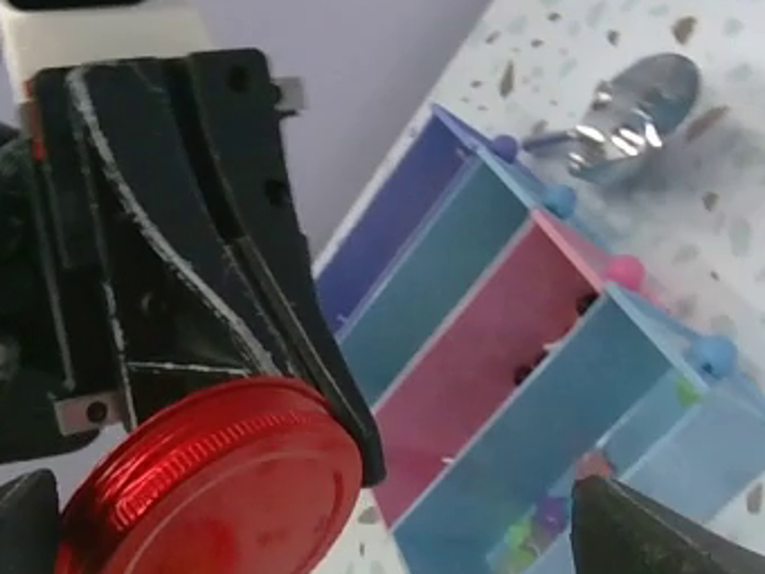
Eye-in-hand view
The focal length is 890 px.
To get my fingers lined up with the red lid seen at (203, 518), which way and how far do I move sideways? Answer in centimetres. 2 centimetres to the left
